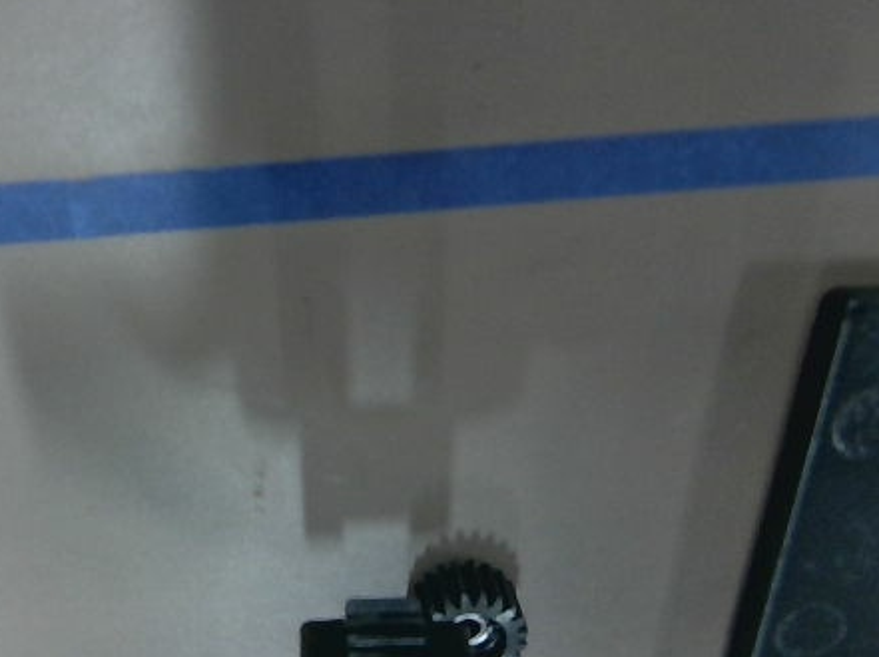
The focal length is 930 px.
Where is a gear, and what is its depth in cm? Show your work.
Location: (471, 594)
Endpoints: (437, 566), (520, 652)
Apparent span = √((520 - 437)² + (652 - 566)²) = 120 px
Physical span ≈ 2.3 cm
Depth = focal length · physical span / apparent span = 930 · 2.3 / 120 = 17.8 cm
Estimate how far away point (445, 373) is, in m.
0.17
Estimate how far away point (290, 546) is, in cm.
18.2
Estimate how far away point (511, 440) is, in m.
0.17
